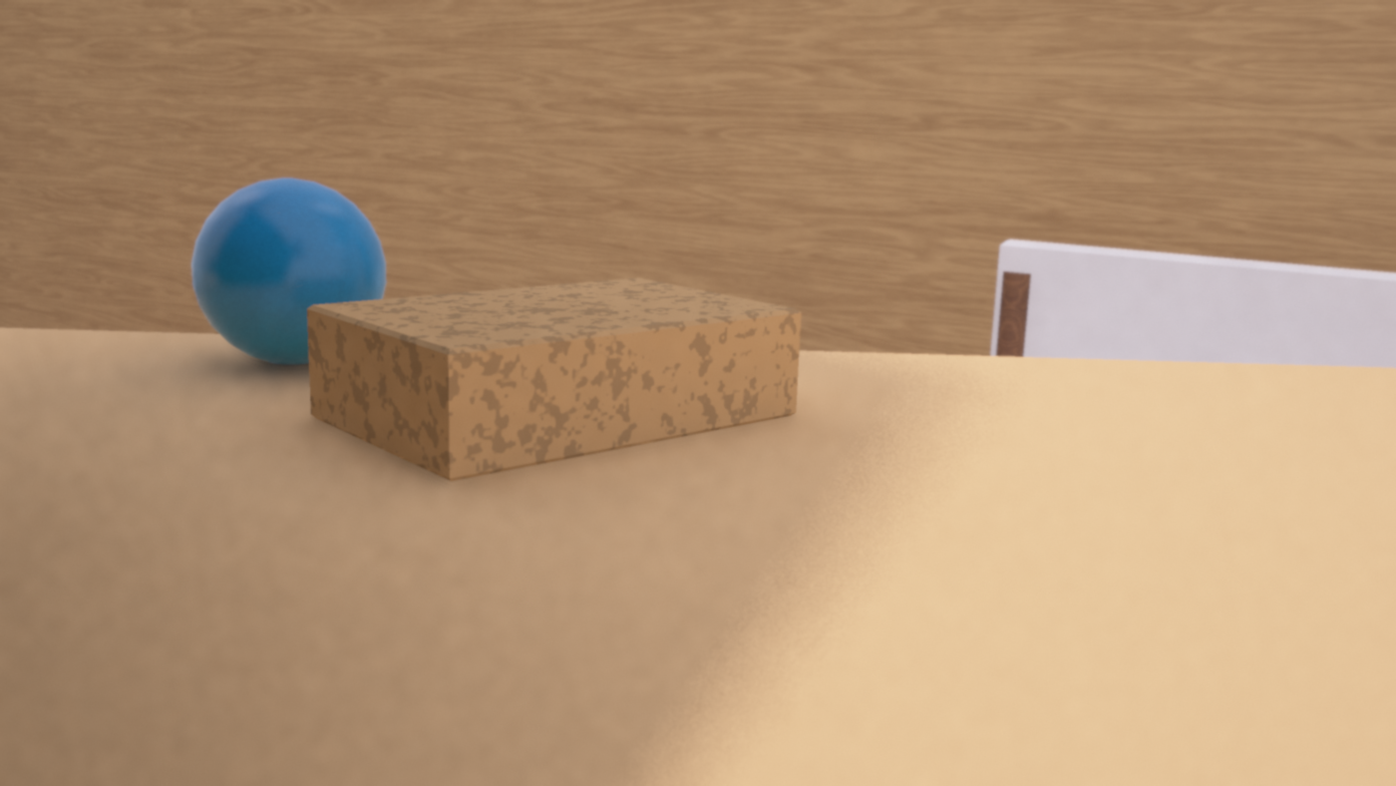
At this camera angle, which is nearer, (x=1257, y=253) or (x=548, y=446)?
(x=548, y=446)

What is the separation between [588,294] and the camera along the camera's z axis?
0.268 meters

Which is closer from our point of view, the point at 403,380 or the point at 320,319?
the point at 403,380

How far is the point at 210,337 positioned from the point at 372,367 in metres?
0.120

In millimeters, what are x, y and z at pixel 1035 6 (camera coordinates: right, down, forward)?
(598, -685, 2243)

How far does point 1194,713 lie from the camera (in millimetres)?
138

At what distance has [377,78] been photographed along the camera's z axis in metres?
3.124

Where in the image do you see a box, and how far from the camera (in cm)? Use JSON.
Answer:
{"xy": [547, 370], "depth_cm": 21.9}

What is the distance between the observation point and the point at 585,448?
22.8 centimetres

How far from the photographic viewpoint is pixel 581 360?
0.224 metres

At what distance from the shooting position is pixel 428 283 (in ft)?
10.341

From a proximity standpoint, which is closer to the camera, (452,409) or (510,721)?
(510,721)

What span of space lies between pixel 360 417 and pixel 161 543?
5.8 cm

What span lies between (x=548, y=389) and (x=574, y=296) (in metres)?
0.048

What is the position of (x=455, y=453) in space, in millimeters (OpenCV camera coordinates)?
(-40, 10, 210)

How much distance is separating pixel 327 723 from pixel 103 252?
4.157 metres

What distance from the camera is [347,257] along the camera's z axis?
28.0cm

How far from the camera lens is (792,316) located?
0.843ft
